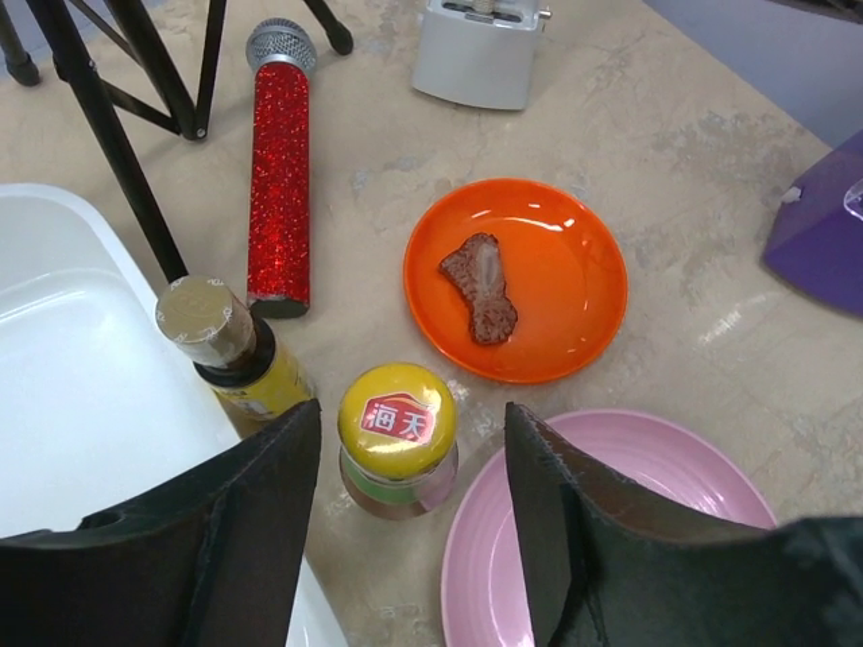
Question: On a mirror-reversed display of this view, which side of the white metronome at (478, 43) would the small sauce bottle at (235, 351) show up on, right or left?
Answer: right

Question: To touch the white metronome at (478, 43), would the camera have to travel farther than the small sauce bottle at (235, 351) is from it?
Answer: yes

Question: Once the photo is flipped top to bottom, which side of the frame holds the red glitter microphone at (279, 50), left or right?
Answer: left

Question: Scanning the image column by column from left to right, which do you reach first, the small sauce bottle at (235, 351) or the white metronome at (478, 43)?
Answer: the small sauce bottle

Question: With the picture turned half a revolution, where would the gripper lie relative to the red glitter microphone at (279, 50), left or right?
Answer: left

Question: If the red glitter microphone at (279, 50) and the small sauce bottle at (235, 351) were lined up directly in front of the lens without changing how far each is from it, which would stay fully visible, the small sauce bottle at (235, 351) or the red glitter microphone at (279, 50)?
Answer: the small sauce bottle

